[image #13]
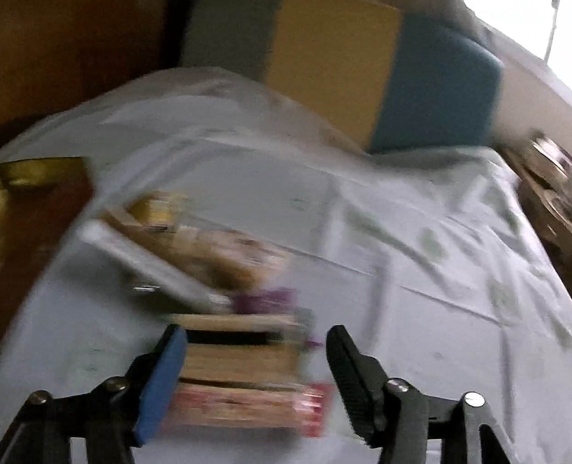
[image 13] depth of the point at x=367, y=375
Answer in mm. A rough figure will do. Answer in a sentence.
The point at x=367, y=375 lies at roughly 79 mm from the camera.
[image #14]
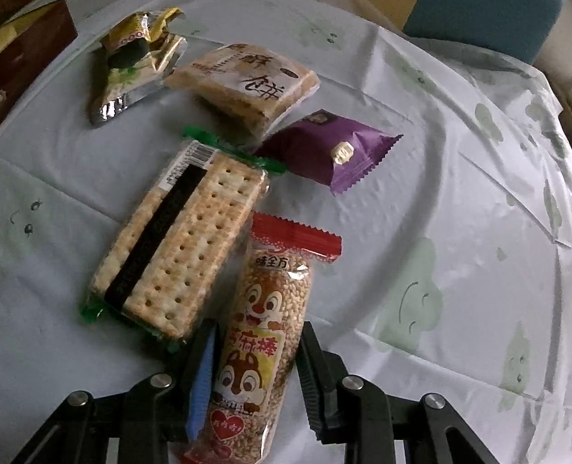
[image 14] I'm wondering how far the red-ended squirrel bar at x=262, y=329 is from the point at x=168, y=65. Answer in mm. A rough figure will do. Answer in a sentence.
Going straight from the point at x=168, y=65 to the red-ended squirrel bar at x=262, y=329 covers 170 mm.
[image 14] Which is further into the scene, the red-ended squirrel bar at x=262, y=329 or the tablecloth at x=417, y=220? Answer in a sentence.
Of the red-ended squirrel bar at x=262, y=329 and the tablecloth at x=417, y=220, the one farther from the camera is the tablecloth.
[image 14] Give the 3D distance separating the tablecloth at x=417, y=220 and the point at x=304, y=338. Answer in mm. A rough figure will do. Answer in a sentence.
Between the tablecloth at x=417, y=220 and the point at x=304, y=338, the distance is 107 mm.
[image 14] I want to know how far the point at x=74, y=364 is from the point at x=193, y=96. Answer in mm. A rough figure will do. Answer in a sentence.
The distance separating the point at x=74, y=364 and the point at x=193, y=96 is roughly 174 mm.
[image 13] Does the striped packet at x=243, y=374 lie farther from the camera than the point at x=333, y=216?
No
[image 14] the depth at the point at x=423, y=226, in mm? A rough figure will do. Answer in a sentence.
The point at x=423, y=226 sits 160 mm from the camera.
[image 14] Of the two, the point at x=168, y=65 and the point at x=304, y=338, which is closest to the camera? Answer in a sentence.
Of the point at x=304, y=338 and the point at x=168, y=65, the one nearer the lens is the point at x=304, y=338.
